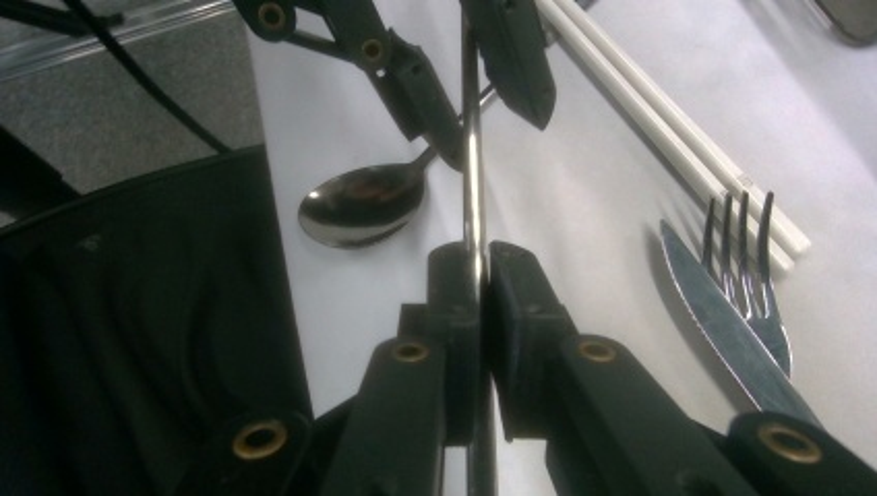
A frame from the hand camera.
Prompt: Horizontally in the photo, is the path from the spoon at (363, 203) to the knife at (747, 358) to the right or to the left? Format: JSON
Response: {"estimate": "right"}

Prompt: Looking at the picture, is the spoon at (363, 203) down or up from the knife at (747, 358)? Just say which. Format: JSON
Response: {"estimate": "up"}

